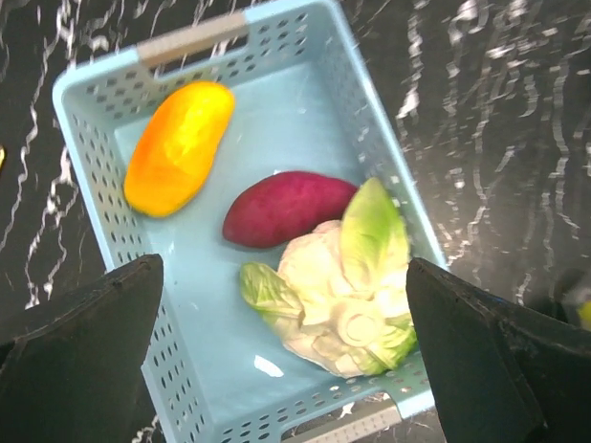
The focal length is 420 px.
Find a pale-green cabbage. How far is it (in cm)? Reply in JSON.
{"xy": [331, 304], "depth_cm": 27.3}
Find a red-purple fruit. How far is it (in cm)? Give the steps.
Location: (295, 199)
Edges: (223, 230), (347, 182)
Size in pixels = √((347 - 223)² + (230 - 182)²) = 133 px
Actual size ≈ 10.5 cm
Distance from the camera = focal length × actual size / size in pixels = 420 × 10.5 / 133 = 33.2 cm
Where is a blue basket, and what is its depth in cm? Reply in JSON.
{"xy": [235, 389], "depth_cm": 33.9}
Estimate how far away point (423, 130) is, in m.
0.371
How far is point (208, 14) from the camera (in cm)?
37.7
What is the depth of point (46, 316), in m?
0.090
